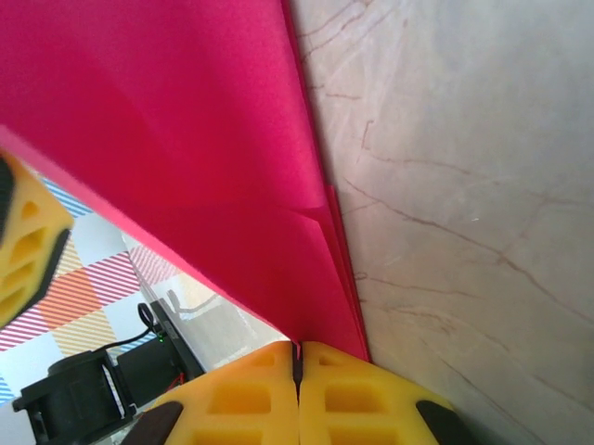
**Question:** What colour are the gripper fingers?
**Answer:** Yellow with black tips

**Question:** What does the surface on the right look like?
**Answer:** Pale, marble-like with reddish-brown veins

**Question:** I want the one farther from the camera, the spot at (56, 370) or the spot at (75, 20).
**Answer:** the spot at (56, 370)

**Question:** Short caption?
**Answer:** Yellow gripper at folded pink-red paper

